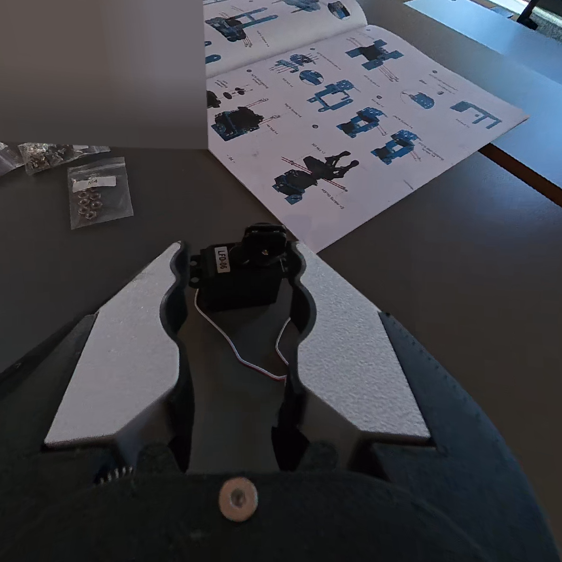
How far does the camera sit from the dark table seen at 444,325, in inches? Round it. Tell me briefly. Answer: The dark table seen at 444,325 sits 8in from the camera.
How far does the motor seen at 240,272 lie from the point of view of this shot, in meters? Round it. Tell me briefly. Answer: The motor seen at 240,272 lies at roughly 0.16m from the camera.
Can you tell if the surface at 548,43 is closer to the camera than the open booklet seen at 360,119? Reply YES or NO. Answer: NO.
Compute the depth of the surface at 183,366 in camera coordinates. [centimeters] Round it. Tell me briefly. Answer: Relative to the camera, the surface at 183,366 sits at a depth of 8cm.
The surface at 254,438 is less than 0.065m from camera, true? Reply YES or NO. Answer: NO.
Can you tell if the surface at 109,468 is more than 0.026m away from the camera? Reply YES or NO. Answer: YES.
